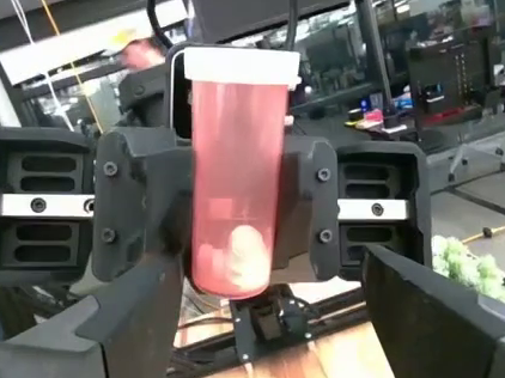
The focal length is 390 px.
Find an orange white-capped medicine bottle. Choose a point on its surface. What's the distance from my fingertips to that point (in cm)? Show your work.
Where the fingertips would meet: at (278, 259), depth ≈ 10.9 cm
Orange white-capped medicine bottle: at (232, 171), depth ≈ 9.9 cm
Ahead = object depth - fingertip depth = 9.9 - 10.9 = -1.0 cm
Right of the fingertips ≈ -1.2 cm
Down from the fingertips ≈ -2.4 cm
Distance = sqrt(ahead^2 + right^2 + down^2) = sqrt((-1.0)^2 + (-1.2)^2 + (-2.4)^2) = 2.9 cm
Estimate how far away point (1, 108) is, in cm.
319.6
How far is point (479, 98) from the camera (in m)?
2.060
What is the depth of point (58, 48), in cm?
320.9
